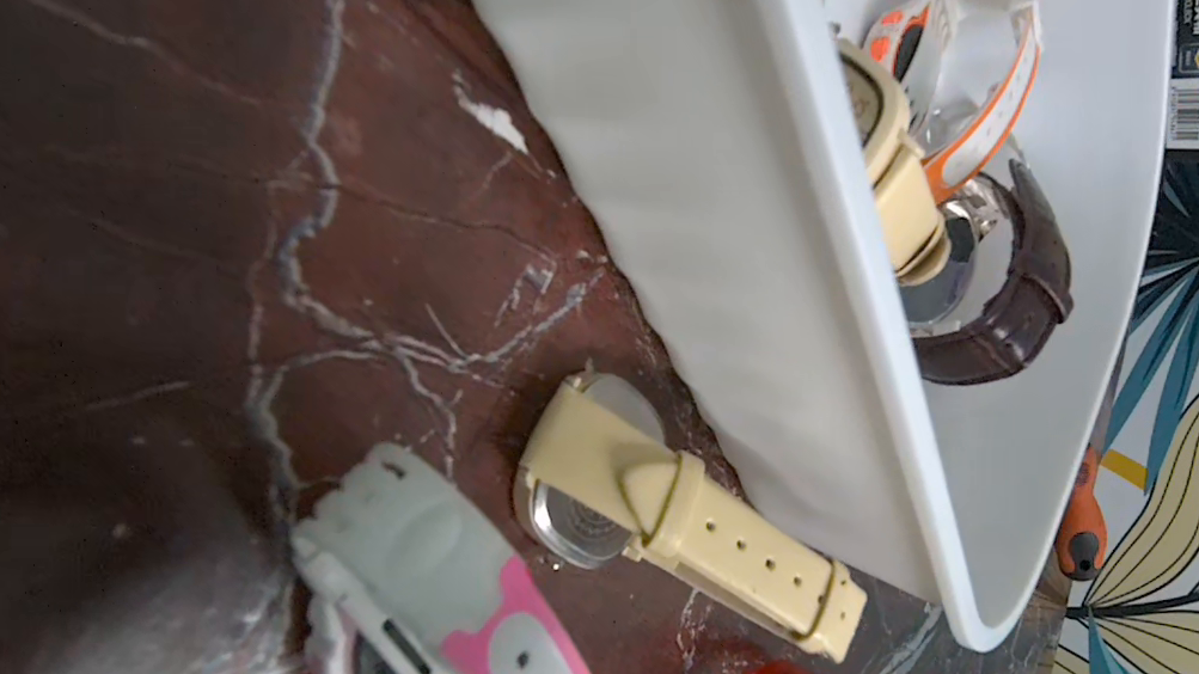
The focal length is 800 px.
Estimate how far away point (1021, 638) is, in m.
0.532
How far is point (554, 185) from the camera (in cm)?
14.5
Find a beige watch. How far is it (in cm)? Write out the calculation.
Pixel: (649, 506)
Endpoints: (538, 423), (811, 653)
Apparent span = √((811 - 538)² + (653 - 423)²) = 357 px
Physical span ≈ 6.7 cm
Distance from the camera = focal length × physical span / apparent span = 800 × 6.7 / 357 = 15.0 cm
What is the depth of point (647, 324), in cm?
17.2
